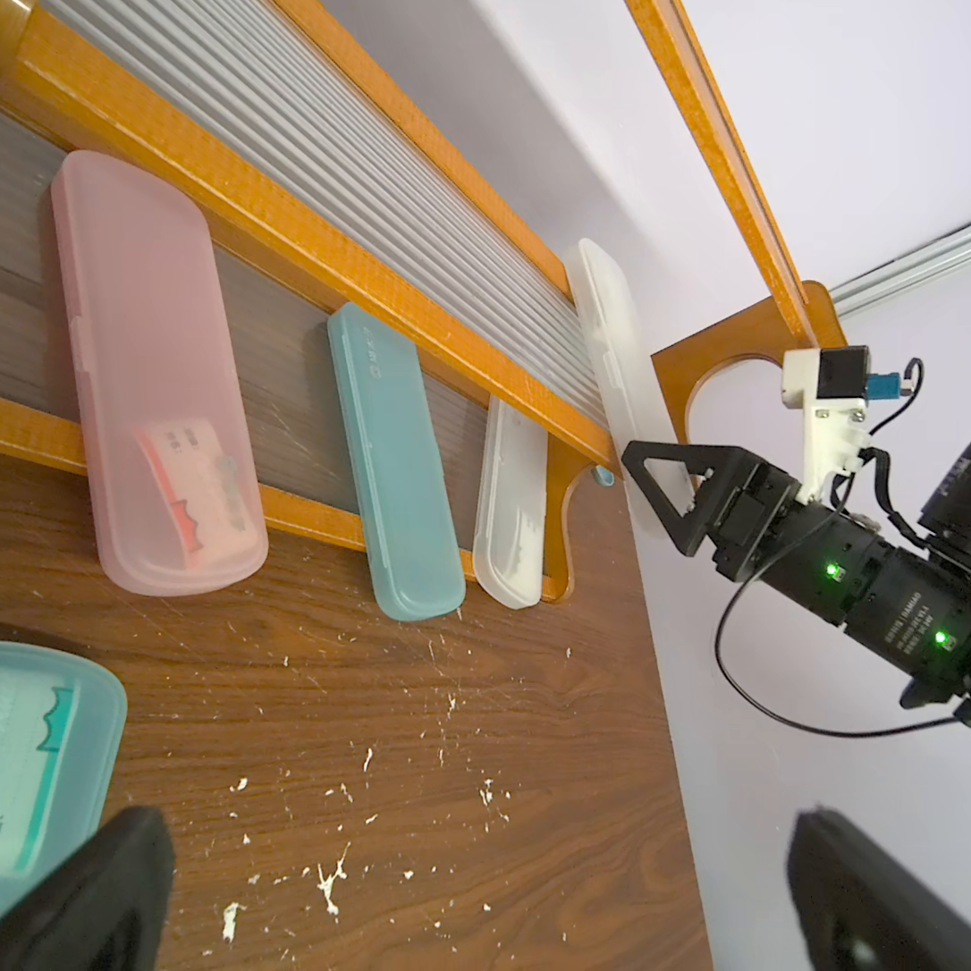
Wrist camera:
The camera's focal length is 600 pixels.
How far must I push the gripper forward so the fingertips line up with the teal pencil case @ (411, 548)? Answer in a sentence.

Projected onto the approach axis, the distance from the fingertips to the teal pencil case @ (411, 548) comes to 282 mm.

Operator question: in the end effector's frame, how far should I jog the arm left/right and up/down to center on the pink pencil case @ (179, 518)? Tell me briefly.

It's 150 mm to the left and 54 mm down.

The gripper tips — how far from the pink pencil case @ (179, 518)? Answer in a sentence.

The separation between the fingertips and the pink pencil case @ (179, 518) measures 242 mm.

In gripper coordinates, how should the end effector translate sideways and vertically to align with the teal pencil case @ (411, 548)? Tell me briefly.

Move 59 mm to the left and 135 mm down.

